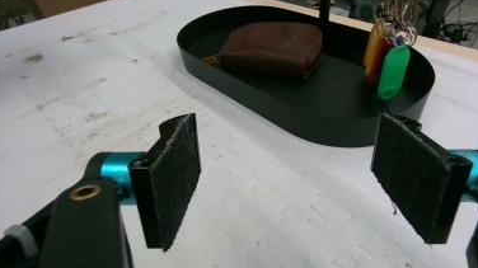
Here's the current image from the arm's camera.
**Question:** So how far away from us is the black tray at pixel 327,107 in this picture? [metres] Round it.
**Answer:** Estimated at 0.26 m.

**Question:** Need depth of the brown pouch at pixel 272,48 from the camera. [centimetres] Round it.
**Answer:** 29 cm.

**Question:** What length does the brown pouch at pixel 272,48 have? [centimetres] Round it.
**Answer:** Around 11 cm long.

